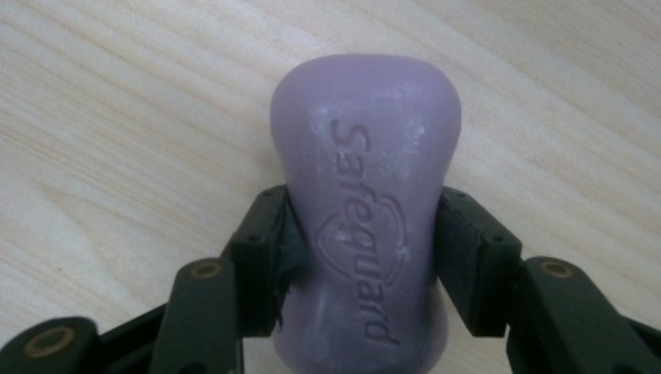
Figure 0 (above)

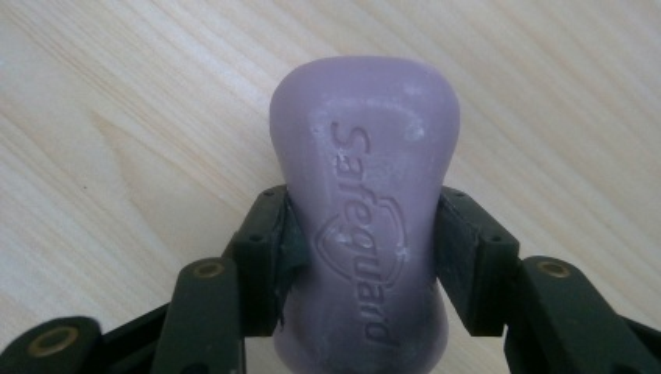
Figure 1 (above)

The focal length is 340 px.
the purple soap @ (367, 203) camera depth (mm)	76
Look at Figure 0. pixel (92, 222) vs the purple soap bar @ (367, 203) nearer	purple soap bar @ (367, 203)
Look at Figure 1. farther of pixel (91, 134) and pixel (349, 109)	pixel (91, 134)
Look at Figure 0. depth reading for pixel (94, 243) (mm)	119
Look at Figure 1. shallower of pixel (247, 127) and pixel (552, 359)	pixel (552, 359)
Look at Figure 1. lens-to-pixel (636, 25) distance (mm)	173
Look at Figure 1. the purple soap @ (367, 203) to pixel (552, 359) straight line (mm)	42
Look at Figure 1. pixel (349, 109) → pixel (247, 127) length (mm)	81
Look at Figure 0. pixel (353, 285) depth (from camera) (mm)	77
